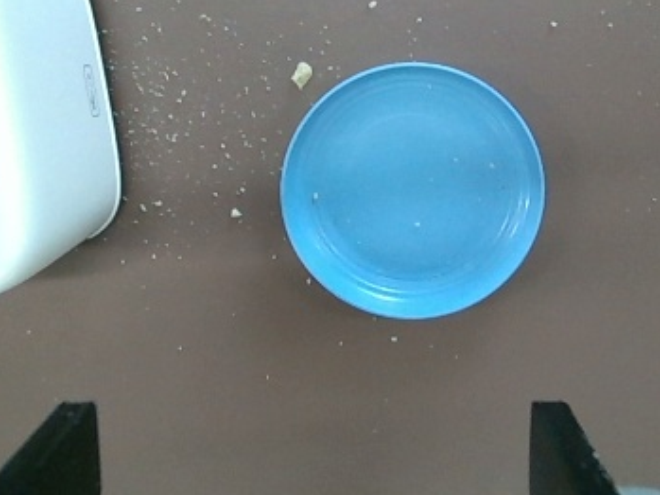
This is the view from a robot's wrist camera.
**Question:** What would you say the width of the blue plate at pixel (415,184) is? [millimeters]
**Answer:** Somewhere near 197 mm.

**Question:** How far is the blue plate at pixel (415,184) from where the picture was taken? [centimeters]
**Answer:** About 57 cm from the camera.

